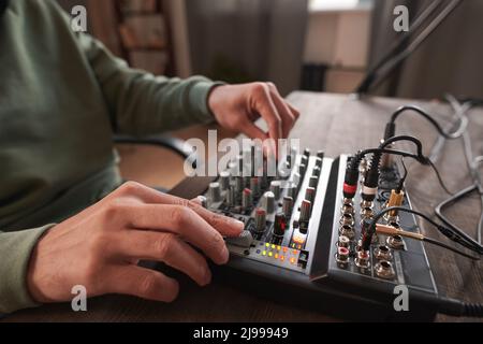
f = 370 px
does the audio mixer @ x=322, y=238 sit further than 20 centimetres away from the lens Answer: yes
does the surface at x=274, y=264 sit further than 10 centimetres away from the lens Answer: yes
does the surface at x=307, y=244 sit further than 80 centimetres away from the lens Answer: no
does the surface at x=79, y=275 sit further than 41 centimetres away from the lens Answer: no
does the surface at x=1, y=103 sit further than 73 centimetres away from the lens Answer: no
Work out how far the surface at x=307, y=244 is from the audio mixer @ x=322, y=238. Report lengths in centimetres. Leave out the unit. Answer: 1.3
